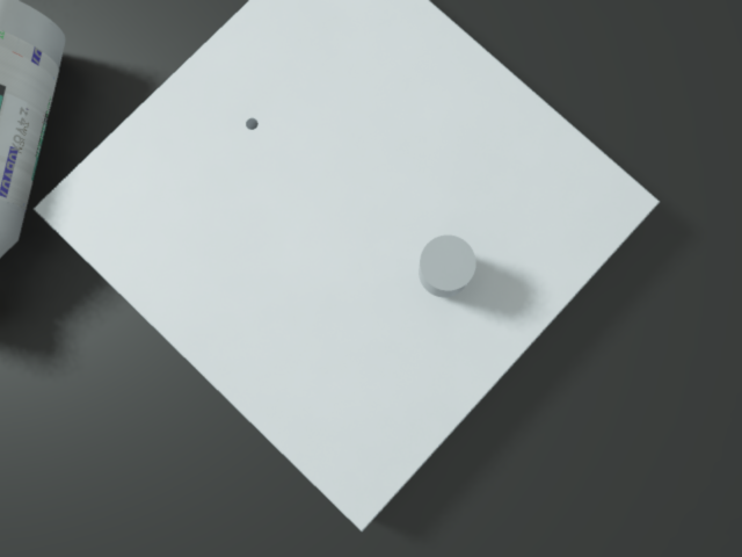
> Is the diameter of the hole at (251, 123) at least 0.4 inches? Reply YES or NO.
NO
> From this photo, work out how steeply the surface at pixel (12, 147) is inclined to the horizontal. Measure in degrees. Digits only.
74
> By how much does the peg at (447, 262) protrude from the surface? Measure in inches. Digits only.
1.0
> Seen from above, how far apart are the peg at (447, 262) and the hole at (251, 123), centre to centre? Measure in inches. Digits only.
4.2
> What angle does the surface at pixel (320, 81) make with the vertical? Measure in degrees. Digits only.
90
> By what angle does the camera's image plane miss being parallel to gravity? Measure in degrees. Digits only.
82
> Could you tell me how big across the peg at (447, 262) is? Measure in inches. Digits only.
0.9
